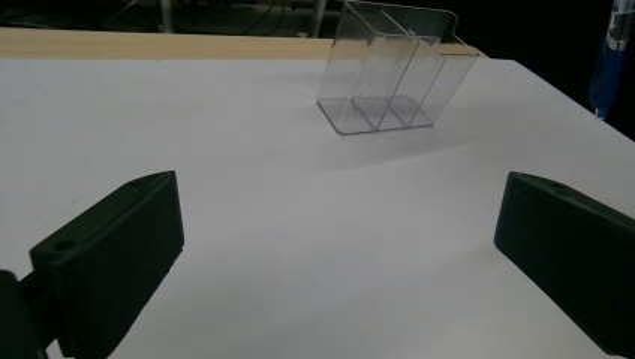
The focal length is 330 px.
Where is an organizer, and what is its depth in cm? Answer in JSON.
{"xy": [400, 59], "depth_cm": 27.1}
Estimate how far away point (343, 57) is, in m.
0.287
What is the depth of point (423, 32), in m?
0.319
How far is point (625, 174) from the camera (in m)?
0.400
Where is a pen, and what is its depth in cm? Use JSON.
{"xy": [607, 86], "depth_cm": 22.2}
